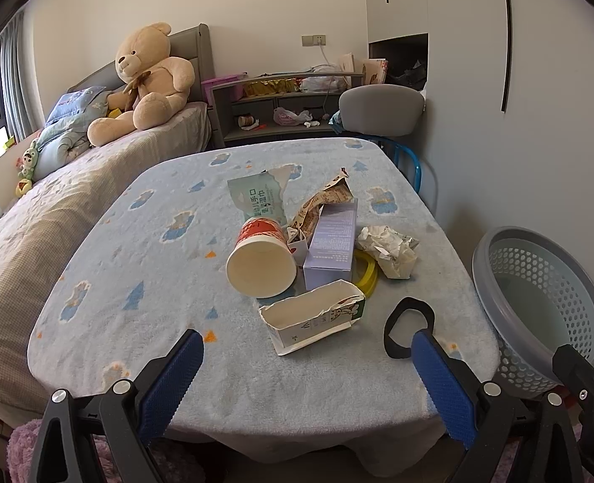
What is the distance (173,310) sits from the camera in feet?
0.895

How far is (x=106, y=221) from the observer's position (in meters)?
0.473

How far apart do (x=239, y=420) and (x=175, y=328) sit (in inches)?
5.01

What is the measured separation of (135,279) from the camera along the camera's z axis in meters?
0.319

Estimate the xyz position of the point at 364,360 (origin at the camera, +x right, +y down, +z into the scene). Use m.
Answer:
(0.061, 0.106, 0.209)

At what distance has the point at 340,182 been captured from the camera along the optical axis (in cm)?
30.6

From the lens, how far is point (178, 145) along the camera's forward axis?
3.747ft

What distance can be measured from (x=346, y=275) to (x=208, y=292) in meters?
0.165

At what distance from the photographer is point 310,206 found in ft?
1.008

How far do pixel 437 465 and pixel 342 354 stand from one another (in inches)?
21.81

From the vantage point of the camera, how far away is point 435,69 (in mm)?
730

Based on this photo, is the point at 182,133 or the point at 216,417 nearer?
the point at 216,417

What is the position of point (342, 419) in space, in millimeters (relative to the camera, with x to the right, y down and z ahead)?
(36, 142, 169)

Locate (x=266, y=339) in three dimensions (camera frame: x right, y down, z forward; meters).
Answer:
(-0.030, 0.094, 0.237)

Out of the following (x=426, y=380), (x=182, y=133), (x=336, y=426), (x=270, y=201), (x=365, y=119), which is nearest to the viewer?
(x=426, y=380)

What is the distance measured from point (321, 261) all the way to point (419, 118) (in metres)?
1.023

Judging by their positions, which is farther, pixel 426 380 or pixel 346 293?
pixel 346 293

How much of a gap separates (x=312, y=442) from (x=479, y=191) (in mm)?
776

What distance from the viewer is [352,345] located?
0.223m

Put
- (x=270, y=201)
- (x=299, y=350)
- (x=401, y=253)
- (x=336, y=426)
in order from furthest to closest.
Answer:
(x=270, y=201) > (x=401, y=253) > (x=299, y=350) > (x=336, y=426)

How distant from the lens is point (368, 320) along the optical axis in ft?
0.795

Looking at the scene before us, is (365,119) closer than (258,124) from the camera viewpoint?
Yes

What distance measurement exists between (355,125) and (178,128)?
85.9cm
